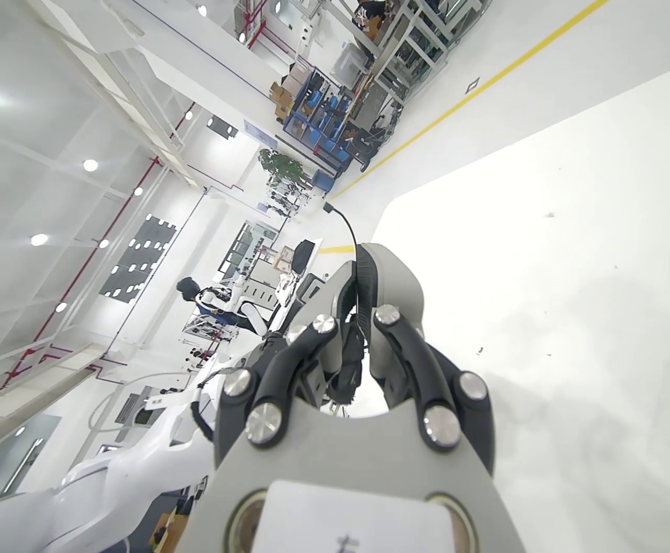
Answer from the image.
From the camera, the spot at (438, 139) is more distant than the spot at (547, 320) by 1.99m.
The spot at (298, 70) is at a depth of 4.13m.
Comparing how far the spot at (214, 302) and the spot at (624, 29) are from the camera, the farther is the spot at (214, 302).
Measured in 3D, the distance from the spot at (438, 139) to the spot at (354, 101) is 1.95m.
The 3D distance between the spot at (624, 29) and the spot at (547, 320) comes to 1.85m.
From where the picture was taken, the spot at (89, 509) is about 0.27m away.
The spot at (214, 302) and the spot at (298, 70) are 4.17m apart.
